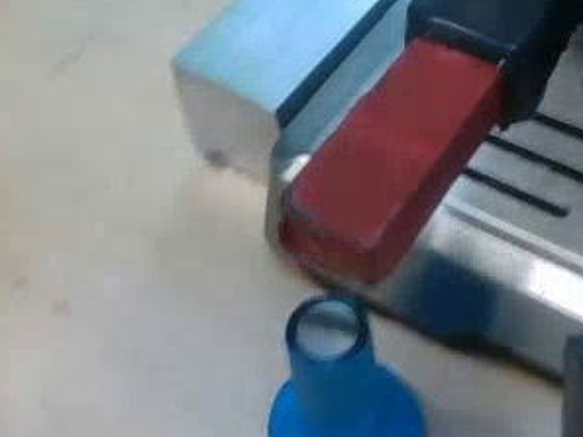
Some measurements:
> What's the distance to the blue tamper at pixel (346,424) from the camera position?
Its depth is about 35.8 centimeters.
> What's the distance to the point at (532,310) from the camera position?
Its depth is about 36.4 centimeters.
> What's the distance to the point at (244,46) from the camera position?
Its depth is about 43.9 centimeters.
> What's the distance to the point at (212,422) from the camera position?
Its depth is about 40.4 centimeters.
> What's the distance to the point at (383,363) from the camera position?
Its depth is about 39.8 centimeters.
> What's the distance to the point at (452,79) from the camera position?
Its depth is about 22.3 centimeters.
